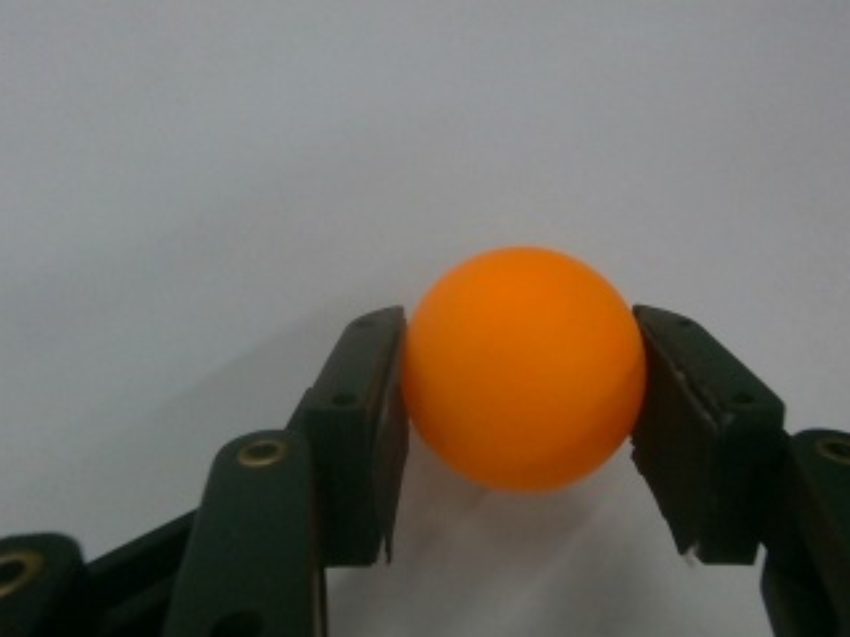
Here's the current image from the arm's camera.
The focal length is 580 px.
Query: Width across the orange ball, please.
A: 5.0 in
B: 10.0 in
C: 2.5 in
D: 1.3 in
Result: D
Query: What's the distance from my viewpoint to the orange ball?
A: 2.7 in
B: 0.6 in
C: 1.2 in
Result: A
